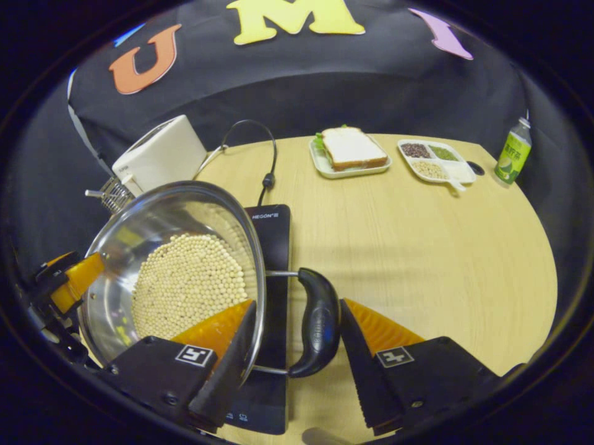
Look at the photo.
**How much distance separates the camera from the point at [228, 97] in m?**
0.452 meters

**please estimate depth for the point at [155, 129]
Report lengths in m.**
0.378 meters

**Estimate the camera's range to the point at [350, 330]. Report lengths in m.**
0.100 meters

**Length of the straight line joining the point at [316, 317] and the point at [197, 121] in m?**
0.679 meters

**How much further from the camera does the point at [301, 109] appear to be than the point at [316, 317] in m?**
0.392 meters

**whats closer to the camera the point at [398, 309] or the point at [197, 121]**
the point at [398, 309]

